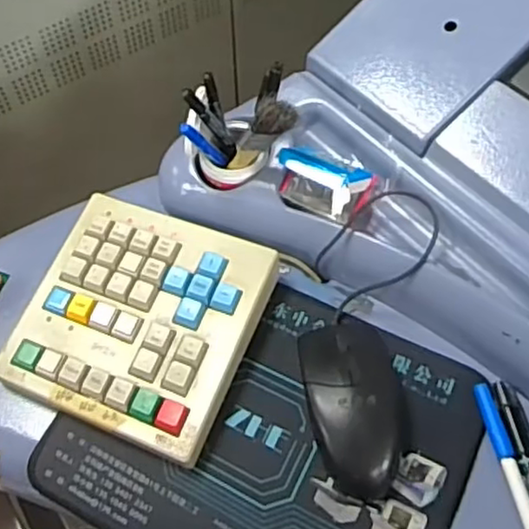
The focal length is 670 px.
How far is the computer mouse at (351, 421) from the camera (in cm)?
43.6
